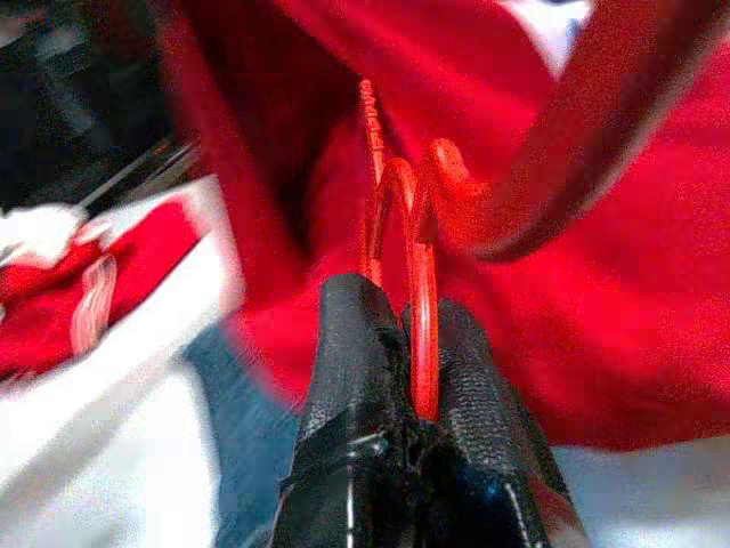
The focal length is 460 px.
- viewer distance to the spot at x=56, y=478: 350 millimeters
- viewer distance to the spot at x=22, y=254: 544 millimeters
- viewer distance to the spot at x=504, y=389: 63 millimeters
